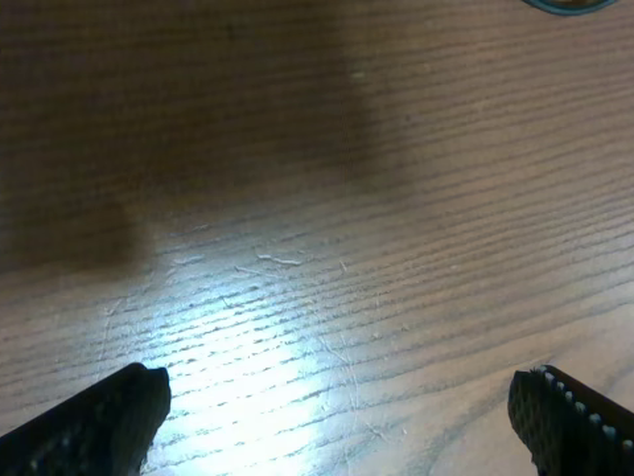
From the camera's viewpoint, the closer of the spot at pixel (66, 320) and the spot at pixel (604, 57) is the spot at pixel (66, 320).
The spot at pixel (488, 321) and the spot at pixel (604, 57) sit about 4 inches from each other.
The segment joining the spot at pixel (584, 86) and the spot at pixel (403, 195) has a length of 3 inches.
The spot at pixel (124, 44) appears at a camera distance of 4 inches.
